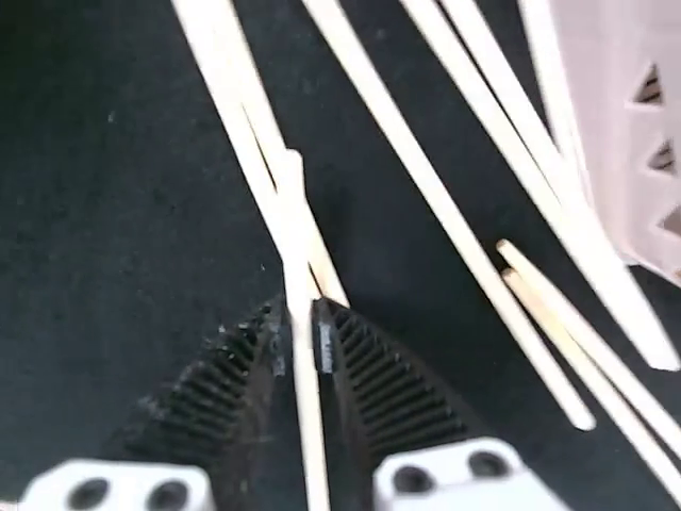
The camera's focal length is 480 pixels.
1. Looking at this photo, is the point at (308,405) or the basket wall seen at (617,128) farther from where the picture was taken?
That's the point at (308,405).
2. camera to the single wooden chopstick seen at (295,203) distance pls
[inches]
It's about 5 in away.
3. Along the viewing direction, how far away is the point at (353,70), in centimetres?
It's roughly 12 cm from the lens.
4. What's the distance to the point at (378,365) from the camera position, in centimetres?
Somewhere near 11 cm.
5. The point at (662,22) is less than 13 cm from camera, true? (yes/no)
yes
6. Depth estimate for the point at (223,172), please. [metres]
It's roughly 0.12 m from the lens.
